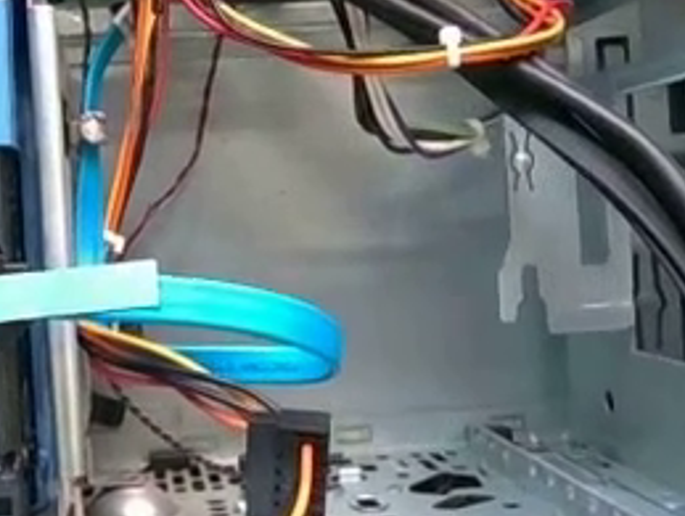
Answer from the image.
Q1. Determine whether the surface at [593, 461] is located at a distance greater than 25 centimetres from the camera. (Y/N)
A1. Y

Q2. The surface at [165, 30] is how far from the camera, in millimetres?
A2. About 265 millimetres

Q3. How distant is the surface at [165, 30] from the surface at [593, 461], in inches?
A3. About 7.0 inches

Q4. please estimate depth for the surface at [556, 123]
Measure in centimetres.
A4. About 25.4 centimetres

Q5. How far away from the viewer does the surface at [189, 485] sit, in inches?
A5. About 12.2 inches

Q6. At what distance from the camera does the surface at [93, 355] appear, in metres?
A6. About 0.233 metres

